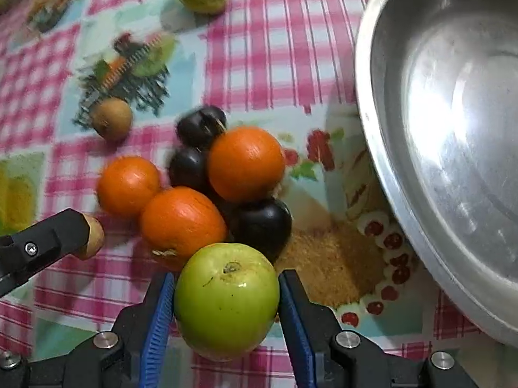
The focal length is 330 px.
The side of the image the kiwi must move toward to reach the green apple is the right.
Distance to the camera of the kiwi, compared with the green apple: farther.
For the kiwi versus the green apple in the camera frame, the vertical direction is up.
